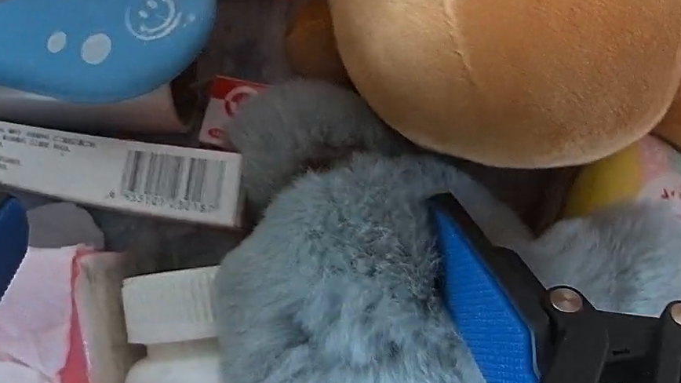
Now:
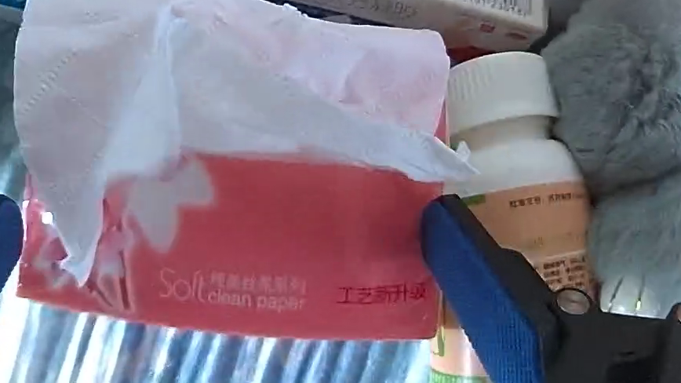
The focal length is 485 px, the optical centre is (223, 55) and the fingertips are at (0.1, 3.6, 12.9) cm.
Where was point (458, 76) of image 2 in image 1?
[125, 292]
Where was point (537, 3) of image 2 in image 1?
[227, 193]
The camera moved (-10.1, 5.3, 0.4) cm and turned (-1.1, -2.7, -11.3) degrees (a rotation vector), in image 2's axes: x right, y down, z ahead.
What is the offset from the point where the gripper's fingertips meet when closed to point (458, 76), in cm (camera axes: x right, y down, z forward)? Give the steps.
Match in image 1: (125, 292)
Lens distortion: too large to triangulate
Depth by eye ≈ 12.8 cm
Right of the camera ≈ 6.8 cm
Down from the camera ≈ 0.6 cm
Offset = (right, down, depth) - fingertips = (6.8, 0.6, 12.8) - (0.1, 3.6, 12.9) = (6.7, -3.0, -0.1) cm
If I closed now, would that point be between the fingertips? no
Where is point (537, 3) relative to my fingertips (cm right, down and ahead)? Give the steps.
Match in image 1: (227, 193)
Lens distortion: too large to triangulate
Depth by eye ≈ 13.5 cm
Right of the camera ≈ 10.3 cm
Down from the camera ≈ -1.7 cm
Offset = (right, down, depth) - fingertips = (10.3, -1.7, 13.5) - (0.1, 3.6, 12.9) = (10.2, -5.3, 0.6) cm
If I closed now, would that point be between the fingertips? no
